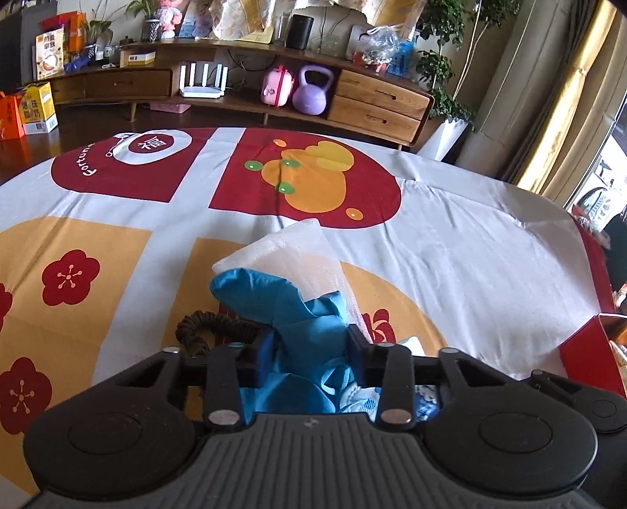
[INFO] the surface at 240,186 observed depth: 29.0 centimetres
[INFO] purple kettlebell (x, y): 311,96
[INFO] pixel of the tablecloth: 489,266
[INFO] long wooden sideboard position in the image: 376,102
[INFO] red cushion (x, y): red cushion not found
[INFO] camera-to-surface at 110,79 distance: 109.0 centimetres
